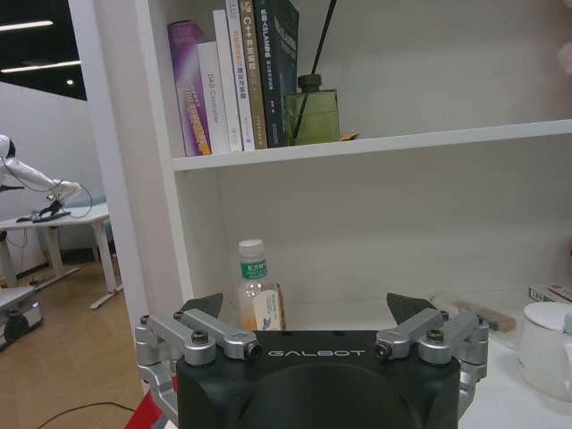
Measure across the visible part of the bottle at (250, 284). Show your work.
Real size ≈ 4.0 cm
Edge pixels: (241, 284), (266, 285)
Size in pixels = √((266 - 241)² + (285 - 284)²) = 25 px
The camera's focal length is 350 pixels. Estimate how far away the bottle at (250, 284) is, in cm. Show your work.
Distance = focal length · real size / size in pixels = 350 · 4.0 / 25 = 56.0 cm
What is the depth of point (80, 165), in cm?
472.4
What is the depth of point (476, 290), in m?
0.77
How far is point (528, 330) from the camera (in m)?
0.47
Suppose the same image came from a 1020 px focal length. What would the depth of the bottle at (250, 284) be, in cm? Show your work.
Distance = focal length · real size / size in pixels = 1020 · 4.0 / 25 = 163.2 cm
